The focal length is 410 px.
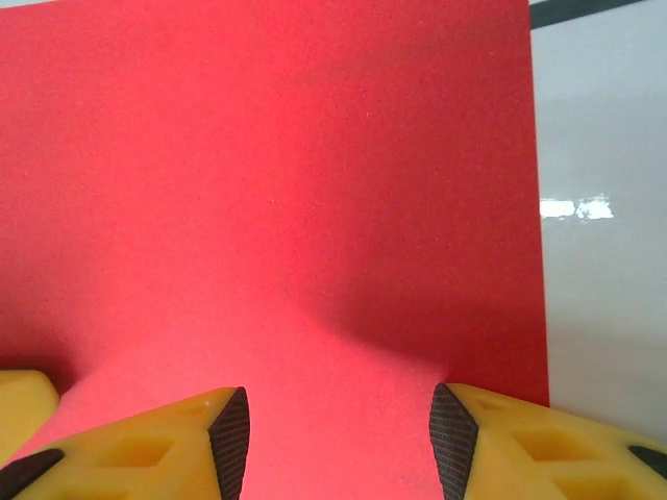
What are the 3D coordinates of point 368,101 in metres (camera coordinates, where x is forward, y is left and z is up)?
(0.090, -0.008, 0.033)

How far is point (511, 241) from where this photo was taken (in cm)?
7.9

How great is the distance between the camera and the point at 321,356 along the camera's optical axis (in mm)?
109

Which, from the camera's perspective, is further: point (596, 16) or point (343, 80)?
point (343, 80)

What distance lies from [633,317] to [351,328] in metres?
0.058

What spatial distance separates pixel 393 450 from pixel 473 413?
0.127ft

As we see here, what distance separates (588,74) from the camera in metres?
0.066

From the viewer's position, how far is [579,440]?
2.57 inches

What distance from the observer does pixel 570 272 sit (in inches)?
2.87

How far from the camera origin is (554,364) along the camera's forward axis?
0.254 ft

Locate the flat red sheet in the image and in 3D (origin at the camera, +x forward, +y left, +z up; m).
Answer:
(272,188), at (0.106, 0.016, 0.017)

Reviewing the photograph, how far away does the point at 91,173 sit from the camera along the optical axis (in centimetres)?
12.5

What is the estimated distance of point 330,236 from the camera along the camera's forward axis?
0.101 metres

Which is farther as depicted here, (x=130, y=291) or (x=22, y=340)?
(x=22, y=340)

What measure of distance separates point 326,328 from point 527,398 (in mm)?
49

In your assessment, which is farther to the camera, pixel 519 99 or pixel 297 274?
pixel 297 274

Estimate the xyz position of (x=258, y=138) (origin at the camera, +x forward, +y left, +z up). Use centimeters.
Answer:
(10.4, 1.9, 3.0)

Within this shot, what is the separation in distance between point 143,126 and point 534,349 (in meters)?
0.114
